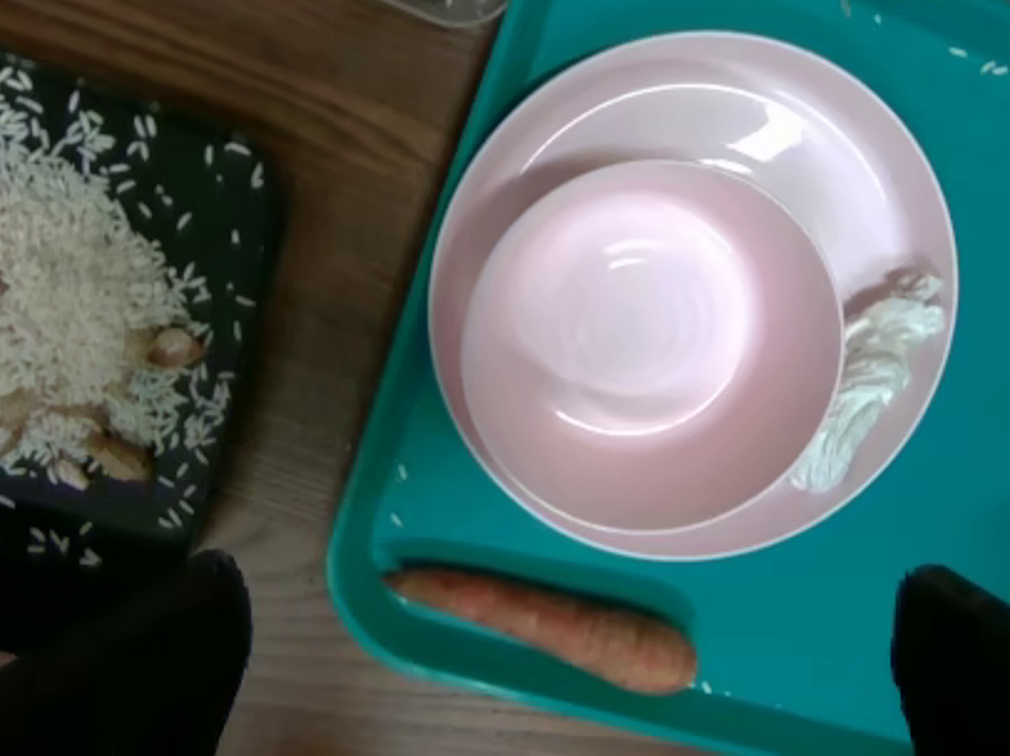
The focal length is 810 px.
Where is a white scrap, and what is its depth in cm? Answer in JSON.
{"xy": [869, 369], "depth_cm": 28.9}
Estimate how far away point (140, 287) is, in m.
0.27
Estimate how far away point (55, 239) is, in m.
0.27
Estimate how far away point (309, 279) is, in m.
0.28
